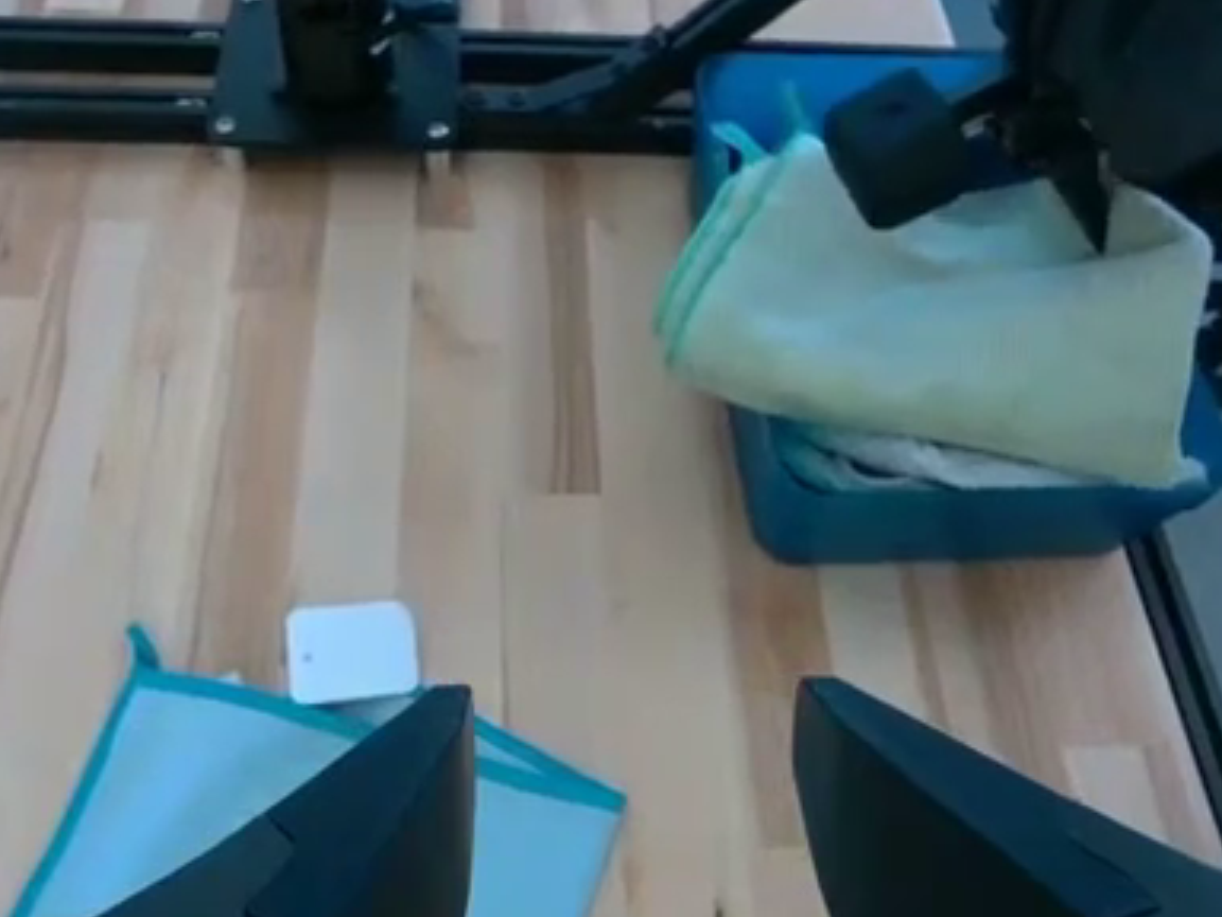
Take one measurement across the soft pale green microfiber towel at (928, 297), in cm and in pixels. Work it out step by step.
True size ≈ 19.2 cm
Opposite edges: (685, 250), (1191, 348)
Size in the image = √((1191 − 685)² + (348 − 250)²) = 515 px
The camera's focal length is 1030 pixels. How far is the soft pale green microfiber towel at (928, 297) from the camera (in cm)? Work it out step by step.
Depth = focal length × true size / size in the image = 1030 × 19.2 / 515 = 38.4 cm
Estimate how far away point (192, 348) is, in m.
0.48
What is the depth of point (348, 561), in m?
0.43
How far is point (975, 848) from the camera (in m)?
0.07
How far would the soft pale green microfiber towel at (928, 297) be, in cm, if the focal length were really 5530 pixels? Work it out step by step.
Depth = focal length × true size / size in the image = 5530 × 19.2 / 515 = 206.2 cm
